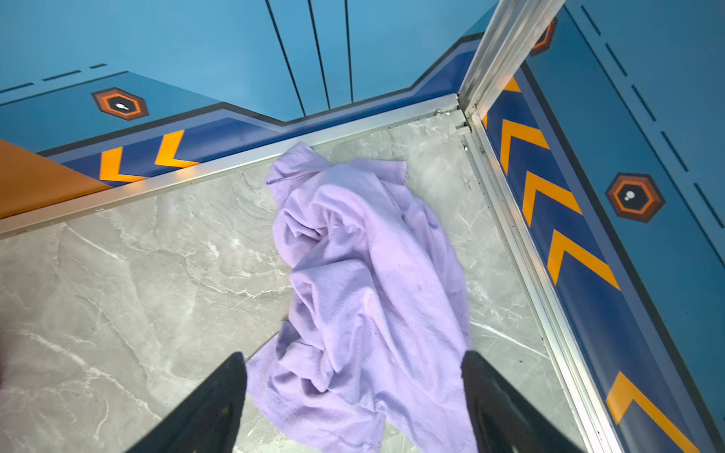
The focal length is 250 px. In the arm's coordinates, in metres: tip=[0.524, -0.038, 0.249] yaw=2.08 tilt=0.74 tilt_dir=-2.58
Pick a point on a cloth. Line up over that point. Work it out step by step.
Cloth: at (364, 275)
Spot straight below the gripper: (360, 319)
Offset right in the image ≈ 0.006 m
Offset up in the image ≈ 0.043 m
Image right, in the arm's axes = (cos(yaw), sin(yaw)) = (cos(2.08), sin(2.08)) = (-0.487, 0.873)
Image up, in the arm's axes = (-sin(yaw), cos(yaw)) = (-0.873, -0.487)
Move = offset right · image right + offset up · image up = 0.006 · (-0.487, 0.873) + 0.043 · (-0.873, -0.487) = (-0.040, -0.016) m
New position = tip + move = (0.524, -0.038) + (-0.040, -0.016) = (0.484, -0.054) m
Distance to move = √((-0.040)² + (-0.016)²) = 0.043 m
Lined up already (within 0.02 m)? 0.043 ≥ 0.02, so no
